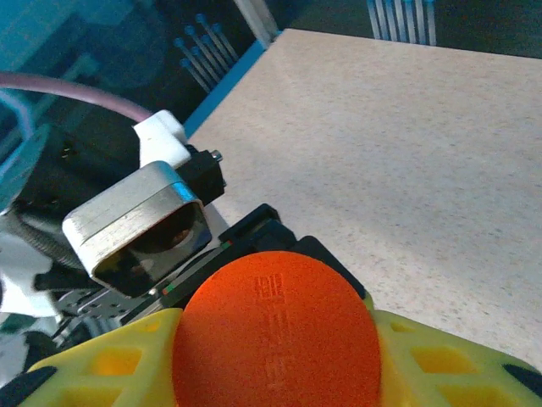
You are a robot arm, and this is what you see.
Would you say the spot at pixel column 116, row 140 sits under 0.44 metres away from the camera? Answer in JSON.
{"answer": false}
Would you say the spot at pixel column 421, row 114 sits under 0.8 metres away from the camera? Answer in JSON.
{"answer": true}
Would you say the spot at pixel column 493, row 242 sits under 0.9 metres away from the camera? Answer in JSON.
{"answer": true}
Would you say the spot at pixel column 300, row 61 sits under 0.4 metres away from the camera? Answer in JSON.
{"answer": false}
Would you say the spot at pixel column 445, row 255 sits under 0.2 metres away from the camera? Answer in JSON.
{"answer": false}
